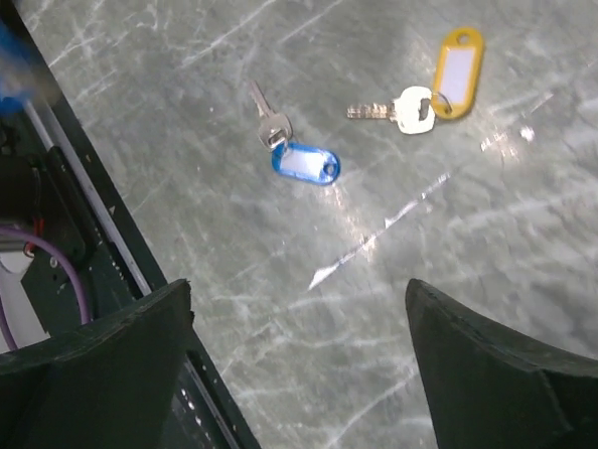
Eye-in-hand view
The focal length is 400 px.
**Question:** If the yellow tag were slid to the blue-tagged key at x=300, y=161, which way would it move in the image, down or up?
1. up
2. down
**Answer:** 2.

**Question:** Which side should the gripper move toward to increase its distance from the yellow tag?
1. right
2. left
**Answer:** 2.

**Question:** Is your hand currently to the right of the bare silver key at x=276, y=130?
1. Yes
2. No
**Answer:** 1.

**Question:** After a forward step of 100 mm, would the gripper's fingertips sit beyond the bare silver key at x=276, y=130?
1. No
2. Yes
**Answer:** 1.

